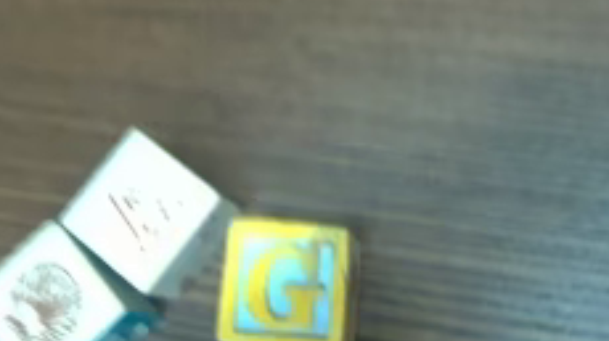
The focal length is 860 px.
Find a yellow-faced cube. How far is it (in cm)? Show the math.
Location: (292, 286)
Opposite edges: (222, 279), (354, 294)
Size in pixels = √((354 − 222)² + (294 − 279)²) = 133 px
Physical size ≈ 3.2 cm
Depth = focal length × physical size / size in pixels = 860 × 3.2 / 133 = 20.7 cm
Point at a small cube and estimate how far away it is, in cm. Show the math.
Location: (144, 215)
Opposite edges: (111, 269), (189, 172)
Size in pixels = √((189 − 111)² + (269 − 172)²) = 124 px
Physical size ≈ 3.0 cm
Depth = focal length × physical size / size in pixels = 860 × 3.0 / 124 = 20.8 cm
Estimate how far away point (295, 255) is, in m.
0.20
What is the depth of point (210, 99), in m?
0.25
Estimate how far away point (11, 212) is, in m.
0.25
